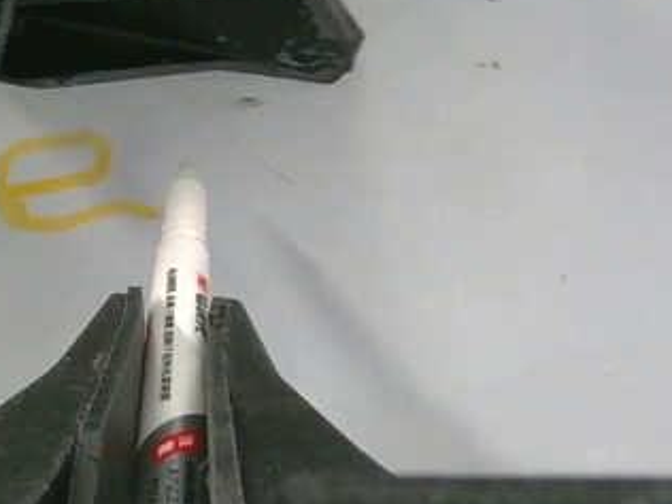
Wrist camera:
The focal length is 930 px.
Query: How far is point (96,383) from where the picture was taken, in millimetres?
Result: 104 millimetres
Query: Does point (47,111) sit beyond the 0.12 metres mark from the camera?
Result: yes
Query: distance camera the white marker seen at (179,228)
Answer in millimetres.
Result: 157 millimetres
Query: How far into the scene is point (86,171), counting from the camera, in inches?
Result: 8.1 inches
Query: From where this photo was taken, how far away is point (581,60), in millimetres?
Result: 215 millimetres
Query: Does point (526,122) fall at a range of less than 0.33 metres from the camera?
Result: yes
